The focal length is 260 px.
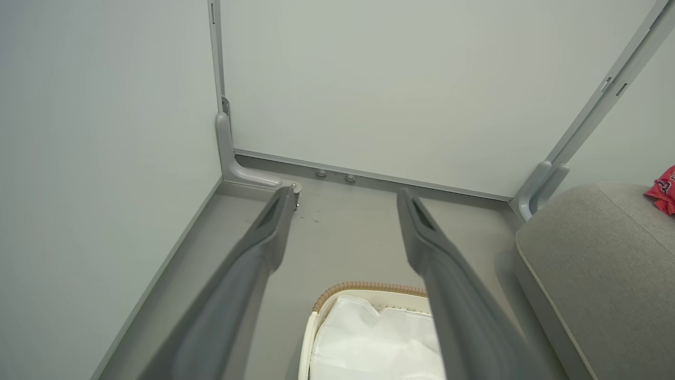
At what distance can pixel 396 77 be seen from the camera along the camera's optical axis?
0.63m

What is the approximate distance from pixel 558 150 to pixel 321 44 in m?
0.74

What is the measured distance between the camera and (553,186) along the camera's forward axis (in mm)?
796

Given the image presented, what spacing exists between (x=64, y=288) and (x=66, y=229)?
0.07 m

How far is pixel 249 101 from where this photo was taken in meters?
0.67

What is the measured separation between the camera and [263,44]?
58.8 centimetres

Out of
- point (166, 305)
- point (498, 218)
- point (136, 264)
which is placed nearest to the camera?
point (136, 264)

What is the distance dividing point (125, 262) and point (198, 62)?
1.142 ft

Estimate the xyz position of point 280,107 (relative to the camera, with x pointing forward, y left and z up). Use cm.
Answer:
(68.1, 15.2, 19.8)

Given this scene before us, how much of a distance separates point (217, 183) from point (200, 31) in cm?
34.1

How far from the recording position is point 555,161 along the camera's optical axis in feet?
2.48

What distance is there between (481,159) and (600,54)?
0.36 metres

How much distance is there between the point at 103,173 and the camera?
0.953 feet

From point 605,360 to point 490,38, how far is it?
654 mm

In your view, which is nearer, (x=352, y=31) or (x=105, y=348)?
(x=105, y=348)

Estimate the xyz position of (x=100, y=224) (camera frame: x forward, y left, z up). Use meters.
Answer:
(0.297, 0.287, -0.052)

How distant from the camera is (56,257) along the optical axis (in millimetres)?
244

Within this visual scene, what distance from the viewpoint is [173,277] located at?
52.2 cm

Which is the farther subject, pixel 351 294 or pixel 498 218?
pixel 498 218

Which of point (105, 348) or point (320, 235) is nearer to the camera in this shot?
point (105, 348)

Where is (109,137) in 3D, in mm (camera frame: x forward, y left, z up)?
(290, 269, 52)

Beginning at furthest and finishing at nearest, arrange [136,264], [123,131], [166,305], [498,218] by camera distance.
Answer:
[498,218]
[166,305]
[136,264]
[123,131]

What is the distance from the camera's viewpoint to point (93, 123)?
0.865 ft
